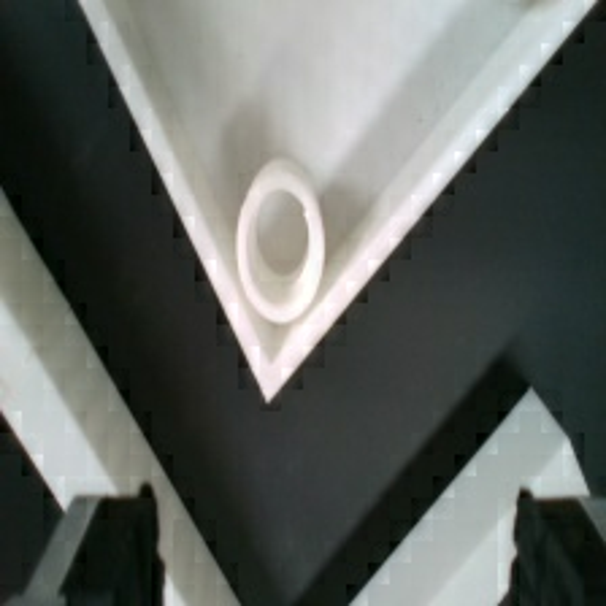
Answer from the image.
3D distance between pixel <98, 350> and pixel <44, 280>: 3 centimeters
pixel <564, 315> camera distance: 19 centimeters
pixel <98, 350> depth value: 19 centimeters
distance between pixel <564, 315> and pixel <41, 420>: 22 centimeters
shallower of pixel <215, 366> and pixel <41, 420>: pixel <41, 420>
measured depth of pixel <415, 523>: 21 centimeters
